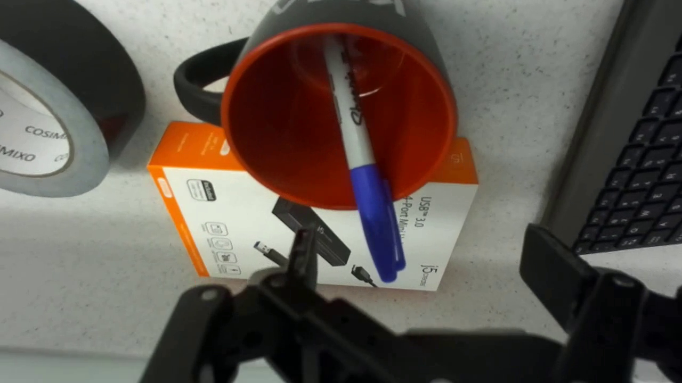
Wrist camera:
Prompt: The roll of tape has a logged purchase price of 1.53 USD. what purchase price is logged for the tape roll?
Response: The logged purchase price is 1.53 USD.

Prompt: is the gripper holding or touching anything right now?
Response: No, the gripper is open and isn't holding anything.

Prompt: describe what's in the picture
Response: A dark mug with an orange inside and a blue-capped Sharpie in it sits by a white and orange USB hub box, with a roll of tape on the left and a black keyboard on the right, all on a speckled light surface.

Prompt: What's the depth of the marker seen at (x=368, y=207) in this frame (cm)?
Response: 16.5 centimeters

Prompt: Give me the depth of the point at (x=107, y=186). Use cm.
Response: 31.1 centimeters

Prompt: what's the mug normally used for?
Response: It's normally used for drinking hot drinks like coffee or tea.

